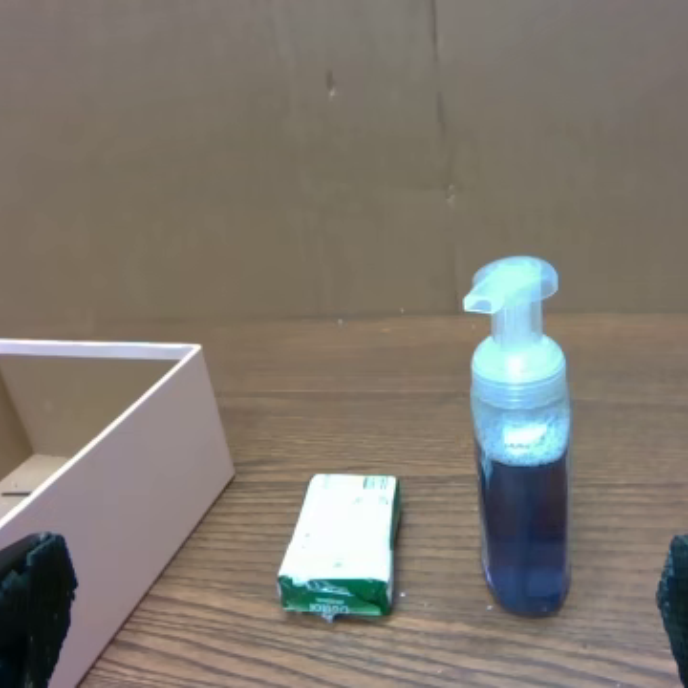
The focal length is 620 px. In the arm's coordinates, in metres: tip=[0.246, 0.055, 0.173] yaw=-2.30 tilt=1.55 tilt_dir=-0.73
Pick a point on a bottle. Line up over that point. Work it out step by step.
Bottle: at (518, 394)
Going straight down, the gripper lands: below the image
Error right in the image ≈ 0.057 m
Error up in the image ≈ 0.151 m
Image right, in the arm's axes = (cos(yaw), sin(yaw)) = (cos(-2.30), sin(-2.30)) = (-0.666, -0.746)
Image up, in the arm's axes = (-sin(yaw), cos(yaw)) = (0.746, -0.666)
Move = error right · image right + error up · image up = 0.057 · (-0.666, -0.746) + 0.151 · (0.746, -0.666) = (0.075, -0.143) m
Target = tip + move = (0.246, 0.055) + (0.075, -0.143) = (0.321, -0.088) m
Length of the move = √(0.075² + (-0.143)²) = 0.161 m
Lined up before the move (within 0.02 m)? 0.161 ≥ 0.02, so no
